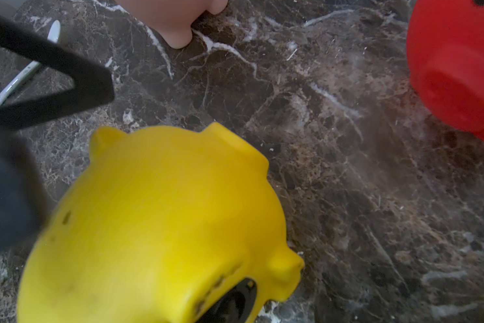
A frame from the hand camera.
1. How far forward along the approach axis does the white spoon sit relative to the gripper's fingertips? [centimetres] Tell me briefly.
The white spoon: 22.2 centimeters.
2. The gripper tips — how far from the yellow piggy bank? [centimetres] Tell me briefly.
Roughly 5.9 centimeters.
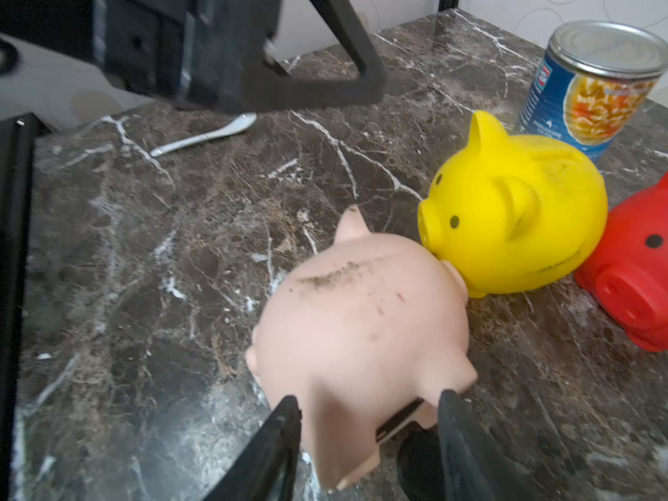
3. How far forward along the approach axis does the pale pink piggy bank sit relative to the gripper's fingertips? [centimetres] Tell me briefly.
The pale pink piggy bank: 2.5 centimeters.
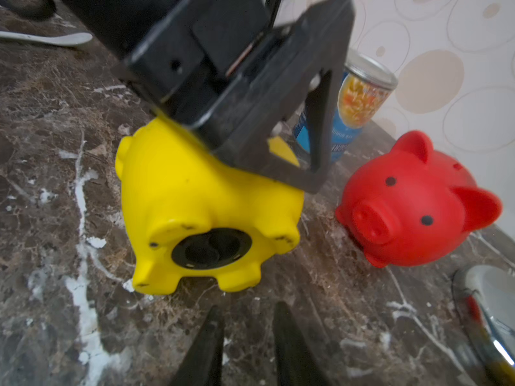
4. How far forward along the approach axis does the white spoon sit relative to the gripper's fingertips? [centimetres] Tell me briefly.
The white spoon: 26.4 centimeters.
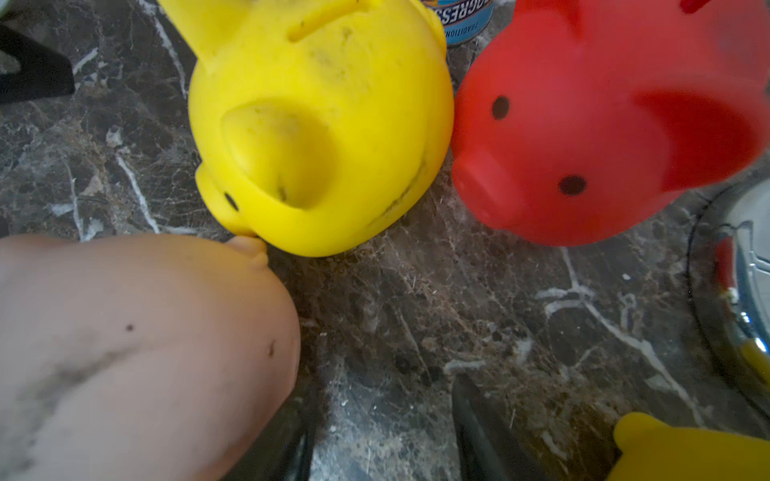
5. How far forward along the approach axis does the yellow piggy bank seen at 322,102 sit relative to the gripper's fingertips? [centimetres] Tell me briefly.
The yellow piggy bank seen at 322,102: 2.8 centimeters.
